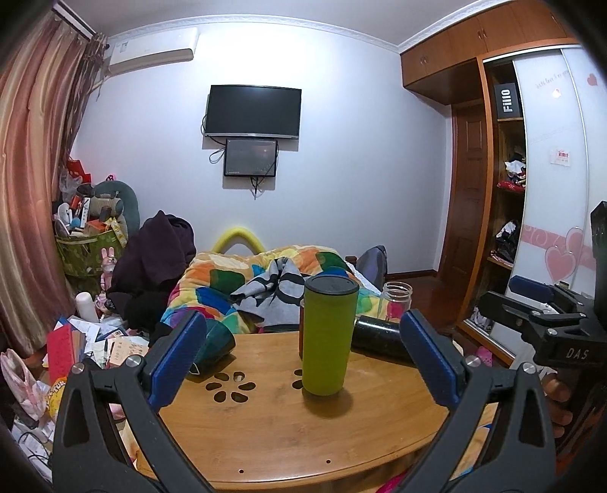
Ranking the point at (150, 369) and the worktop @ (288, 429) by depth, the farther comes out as the worktop @ (288, 429).
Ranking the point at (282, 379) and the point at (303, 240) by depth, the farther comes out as the point at (303, 240).
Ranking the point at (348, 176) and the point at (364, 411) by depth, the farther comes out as the point at (348, 176).
